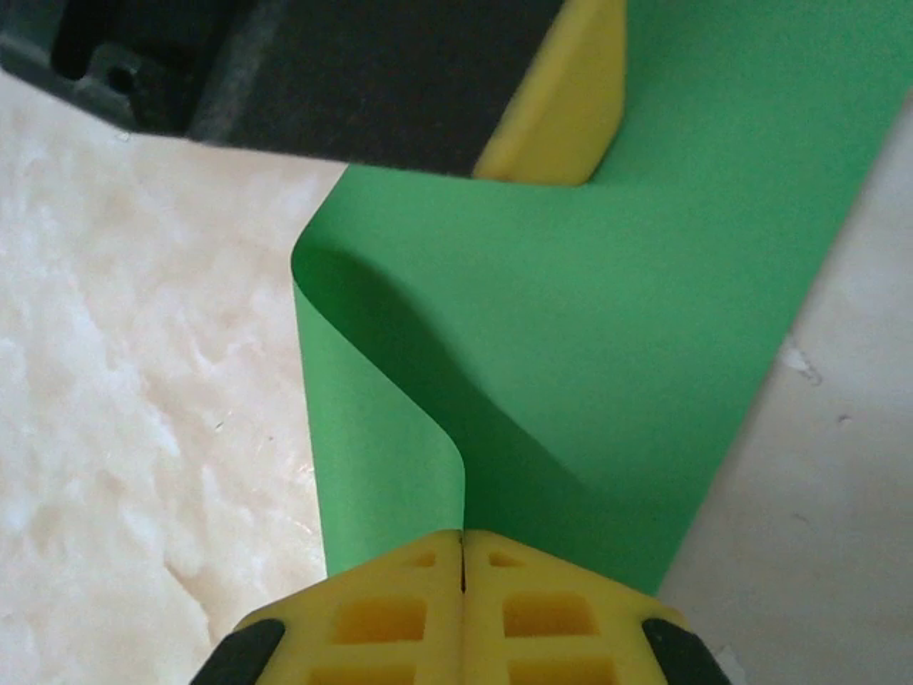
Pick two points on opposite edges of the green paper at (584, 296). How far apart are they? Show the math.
Actual size ≈ 10.0 cm
Endpoints: (298, 296), (802, 296)
Size in pixels = 802 − 298 = 504 px
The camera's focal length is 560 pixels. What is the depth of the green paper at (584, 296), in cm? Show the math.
Distance = focal length × actual size / size in pixels = 560 × 10.0 / 504 = 11.1 cm
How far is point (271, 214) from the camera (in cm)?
13.9
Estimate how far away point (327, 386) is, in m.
0.12
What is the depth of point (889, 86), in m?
0.09
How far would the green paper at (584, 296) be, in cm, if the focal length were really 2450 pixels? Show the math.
Distance = focal length × actual size / size in pixels = 2450 × 10.0 / 504 = 48.6 cm
